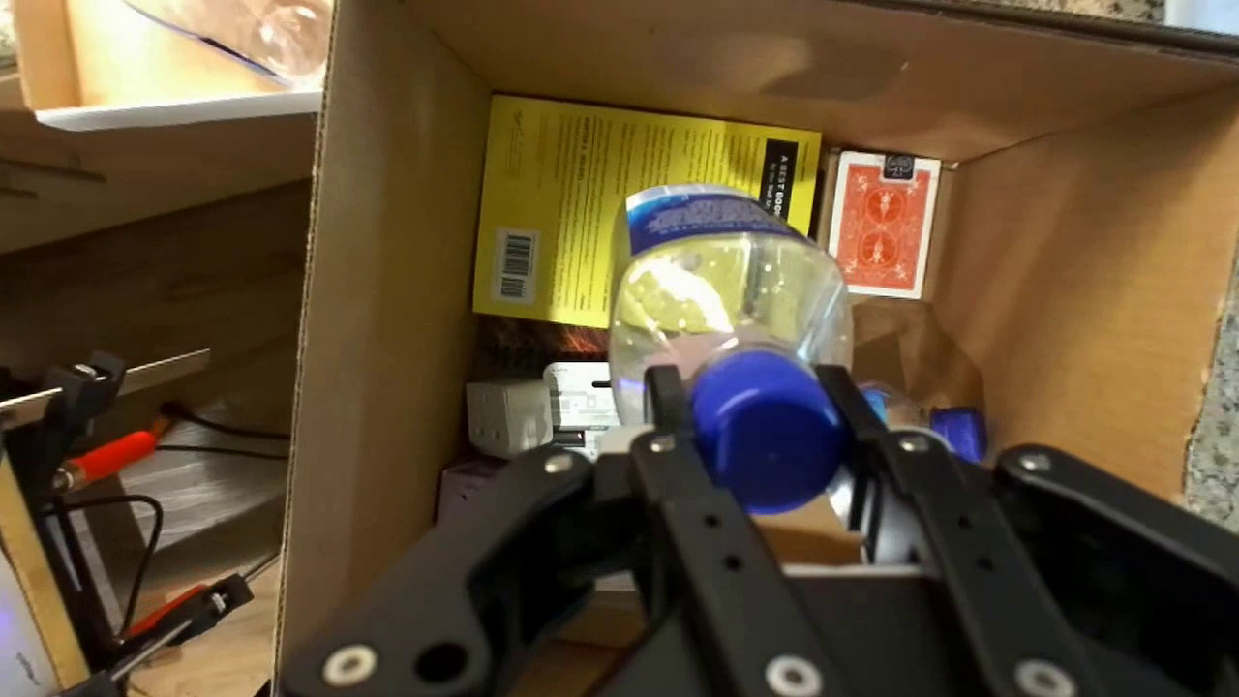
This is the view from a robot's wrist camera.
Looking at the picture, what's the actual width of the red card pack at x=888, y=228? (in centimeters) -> 6.7 centimeters
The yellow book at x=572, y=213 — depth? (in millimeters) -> 453 millimeters
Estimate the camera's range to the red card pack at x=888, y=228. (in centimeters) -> 47.2 centimeters
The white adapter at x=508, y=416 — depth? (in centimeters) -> 45.3 centimeters
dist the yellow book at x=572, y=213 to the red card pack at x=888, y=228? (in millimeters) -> 210 millimeters
